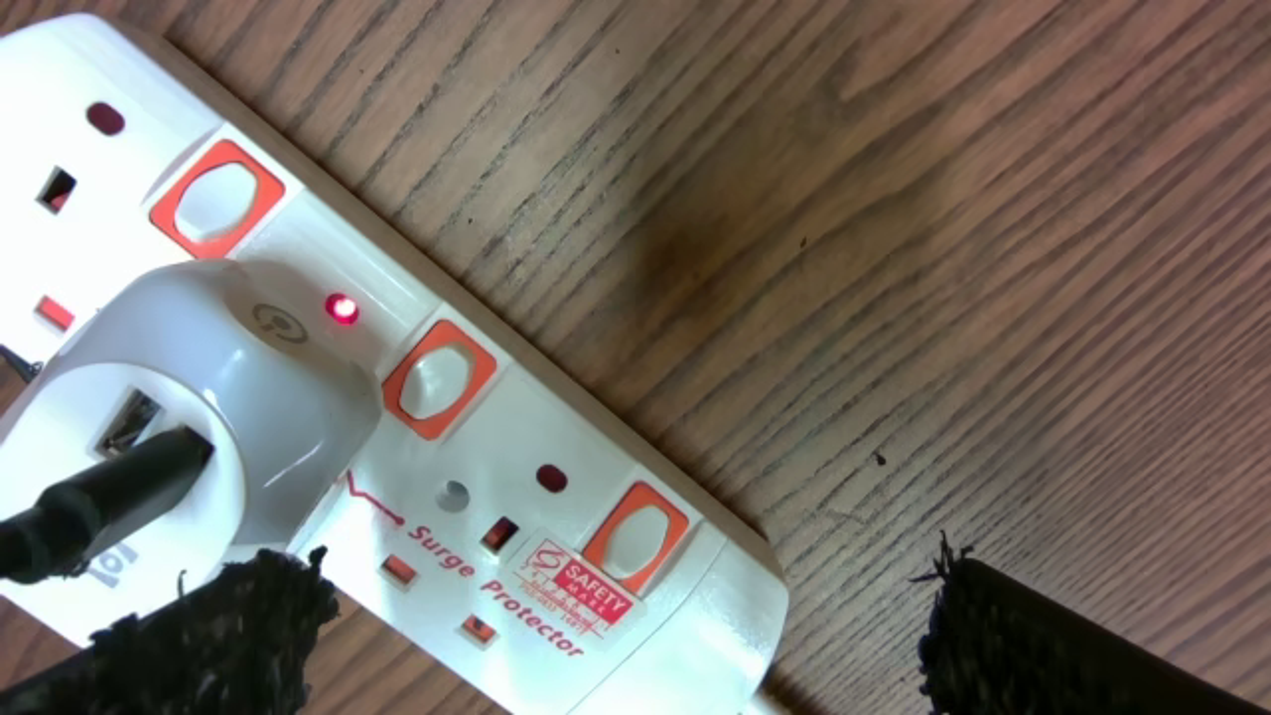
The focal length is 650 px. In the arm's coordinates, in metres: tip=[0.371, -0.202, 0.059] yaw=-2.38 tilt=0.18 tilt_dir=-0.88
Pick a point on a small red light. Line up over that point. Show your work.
Small red light: at (342, 306)
Spot straight below the gripper: (627, 460)
Gap right in the picture ≈ -0.057 m
Gap up in the picture ≈ 0.034 m
Picture right, in the arm's axes = (cos(yaw), sin(yaw)) = (cos(-2.38), sin(-2.38)) = (-0.724, -0.690)
Picture up, in the arm's axes = (-sin(yaw), cos(yaw)) = (0.690, -0.724)
Move = gap right · picture right + gap up · picture up = -0.057 · (-0.724, -0.690) + 0.034 · (0.690, -0.724) = (0.065, 0.015) m
New position = tip + move = (0.371, -0.202) + (0.065, 0.015) = (0.436, -0.187) m
Distance to move = √(0.065² + 0.015²) = 0.067 m
Already lined up (within 0.02 m)? 0.067 ≥ 0.02, so no
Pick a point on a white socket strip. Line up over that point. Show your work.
White socket strip: at (531, 545)
Spot straight below the gripper: (627, 460)
Gap right in the picture ≈ -0.021 m
Gap up in the picture ≈ -0.017 m
Picture right, in the arm's axes = (cos(yaw), sin(yaw)) = (cos(-2.38), sin(-2.38)) = (-0.724, -0.690)
Picture up, in the arm's axes = (-sin(yaw), cos(yaw)) = (0.690, -0.724)
Move = gap right · picture right + gap up · picture up = -0.021 · (-0.724, -0.690) + (-0.017) · (0.690, -0.724) = (0.003, 0.027) m
New position = tip + move = (0.371, -0.202) + (0.003, 0.027) = (0.374, -0.175) m
Distance to move = √(0.003² + 0.027²) = 0.027 m
Already lined up (within 0.02 m)? 0.027 ≥ 0.02, so no
